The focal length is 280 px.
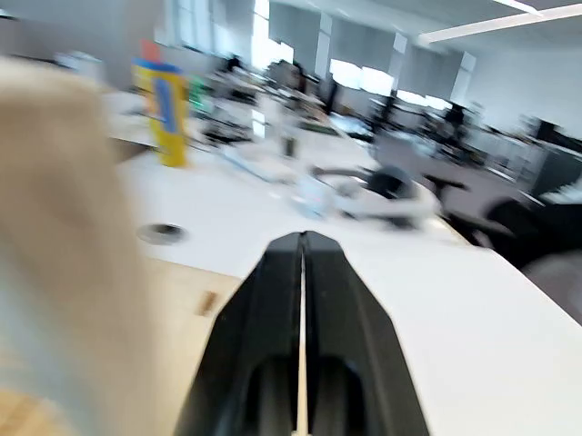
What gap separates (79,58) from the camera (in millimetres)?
762

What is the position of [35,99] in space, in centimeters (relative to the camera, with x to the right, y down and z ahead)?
(-8.0, -4.1, 8.4)

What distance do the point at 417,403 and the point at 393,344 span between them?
1.2 cm

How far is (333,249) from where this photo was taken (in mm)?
83

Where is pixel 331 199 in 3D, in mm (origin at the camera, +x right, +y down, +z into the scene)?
(72, -63, 544)

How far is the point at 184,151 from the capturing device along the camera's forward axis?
2.195 feet

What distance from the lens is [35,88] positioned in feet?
0.277

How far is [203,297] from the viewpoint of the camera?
0.317 m

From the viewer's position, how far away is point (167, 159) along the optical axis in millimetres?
662

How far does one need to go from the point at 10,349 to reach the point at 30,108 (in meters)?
0.086

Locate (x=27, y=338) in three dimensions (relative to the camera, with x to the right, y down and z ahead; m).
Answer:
(-0.096, 0.039, 0.098)

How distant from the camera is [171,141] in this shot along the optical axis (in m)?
0.640

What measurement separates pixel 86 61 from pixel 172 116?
1.361 feet

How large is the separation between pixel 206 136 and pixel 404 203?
707 mm

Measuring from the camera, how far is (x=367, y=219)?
0.608 metres

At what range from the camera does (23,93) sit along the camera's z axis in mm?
82
